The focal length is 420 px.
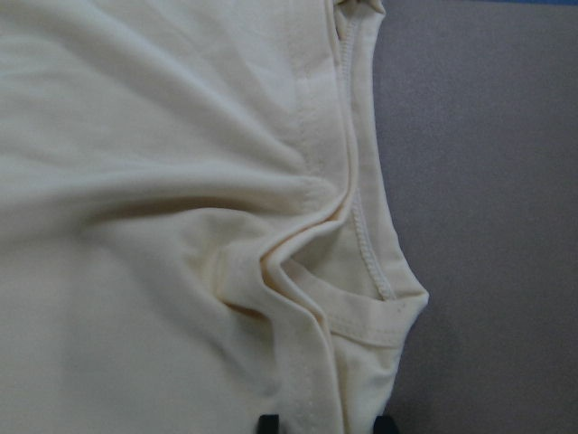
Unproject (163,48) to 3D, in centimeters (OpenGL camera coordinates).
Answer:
(-6.4, 8.5, -21.1)

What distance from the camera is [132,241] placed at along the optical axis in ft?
0.555

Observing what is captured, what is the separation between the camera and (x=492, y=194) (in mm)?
186

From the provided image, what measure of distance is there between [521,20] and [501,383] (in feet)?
0.603

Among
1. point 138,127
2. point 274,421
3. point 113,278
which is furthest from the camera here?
point 138,127

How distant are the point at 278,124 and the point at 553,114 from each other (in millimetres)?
132

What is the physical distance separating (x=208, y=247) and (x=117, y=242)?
0.120 feet

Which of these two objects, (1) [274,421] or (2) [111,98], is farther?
(2) [111,98]

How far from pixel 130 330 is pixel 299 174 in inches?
3.68

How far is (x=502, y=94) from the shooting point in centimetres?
20.5

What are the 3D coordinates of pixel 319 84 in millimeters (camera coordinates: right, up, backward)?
(14, 64, -203)

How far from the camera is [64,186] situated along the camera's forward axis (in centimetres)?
17.1

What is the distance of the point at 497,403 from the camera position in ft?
0.509

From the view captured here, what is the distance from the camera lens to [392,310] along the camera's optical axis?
0.159 metres

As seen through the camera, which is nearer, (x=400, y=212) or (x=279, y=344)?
(x=279, y=344)

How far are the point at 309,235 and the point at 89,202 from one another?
0.091 metres

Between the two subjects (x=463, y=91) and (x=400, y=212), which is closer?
(x=400, y=212)

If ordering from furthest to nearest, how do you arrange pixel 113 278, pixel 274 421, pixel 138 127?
pixel 138 127 > pixel 113 278 > pixel 274 421

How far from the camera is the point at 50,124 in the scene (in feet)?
0.620

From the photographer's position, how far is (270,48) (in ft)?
0.696

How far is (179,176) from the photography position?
6.94 inches

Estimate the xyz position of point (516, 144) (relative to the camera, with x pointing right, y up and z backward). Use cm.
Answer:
(10.5, 3.3, -19.5)

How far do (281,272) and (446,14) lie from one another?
0.168m
